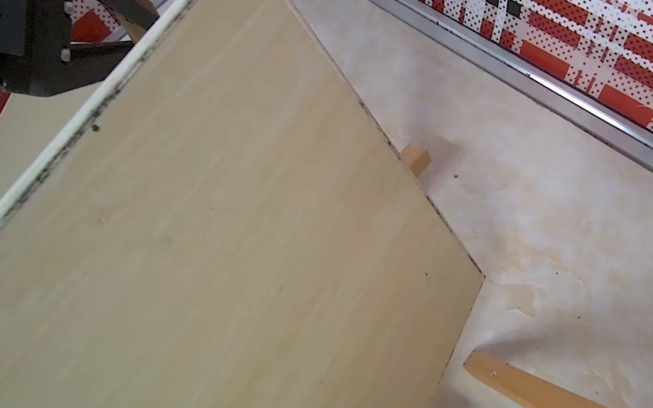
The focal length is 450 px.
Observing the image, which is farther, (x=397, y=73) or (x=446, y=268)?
(x=397, y=73)

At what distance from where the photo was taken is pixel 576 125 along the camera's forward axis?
472mm

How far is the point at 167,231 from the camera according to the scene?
0.191 m

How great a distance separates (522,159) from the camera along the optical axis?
1.523ft

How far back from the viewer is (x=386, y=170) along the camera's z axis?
0.875 ft

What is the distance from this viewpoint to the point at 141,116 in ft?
0.586

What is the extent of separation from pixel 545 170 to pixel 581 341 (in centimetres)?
17.5

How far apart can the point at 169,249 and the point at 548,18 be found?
0.483 meters

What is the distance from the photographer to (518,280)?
0.415 m

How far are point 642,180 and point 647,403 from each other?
0.214 meters

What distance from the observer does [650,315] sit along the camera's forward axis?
368 millimetres

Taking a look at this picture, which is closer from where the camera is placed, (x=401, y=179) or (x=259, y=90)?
(x=259, y=90)

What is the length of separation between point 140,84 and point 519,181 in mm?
391

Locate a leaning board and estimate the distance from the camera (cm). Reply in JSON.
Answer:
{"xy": [173, 241], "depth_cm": 19.3}

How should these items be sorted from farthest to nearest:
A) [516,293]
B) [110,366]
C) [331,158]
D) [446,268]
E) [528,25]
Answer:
[528,25] > [516,293] > [446,268] > [331,158] > [110,366]

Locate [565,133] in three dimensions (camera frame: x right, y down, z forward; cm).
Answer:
(27.3, -7.6, 46.4)

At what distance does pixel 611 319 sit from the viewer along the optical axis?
14.82 inches

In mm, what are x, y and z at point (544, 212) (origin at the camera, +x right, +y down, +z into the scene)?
(232, 8, 435)
